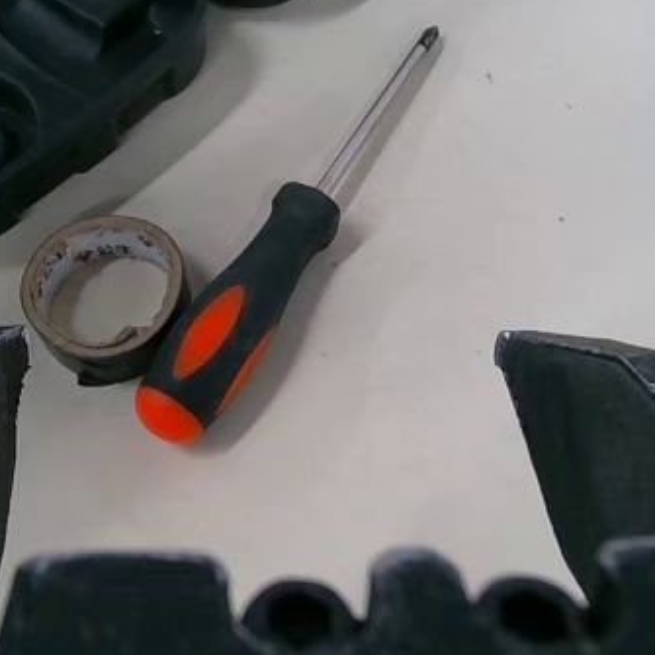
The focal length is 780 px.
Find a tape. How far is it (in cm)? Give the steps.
Pixel: (122, 358)
Edge pixels: (50, 348), (168, 237)
Size in the image = sqrt((168 - 50)^2 + (348 - 237)^2) = 162 px
Real size: about 4.9 cm
Depth = focal length * real size / size in the image = 780 * 4.9 / 162 = 23.6 cm
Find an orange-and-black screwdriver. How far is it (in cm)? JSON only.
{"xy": [210, 354], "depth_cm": 21.1}
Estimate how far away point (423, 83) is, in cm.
28.0
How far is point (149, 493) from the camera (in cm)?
22.5
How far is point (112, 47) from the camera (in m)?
0.292
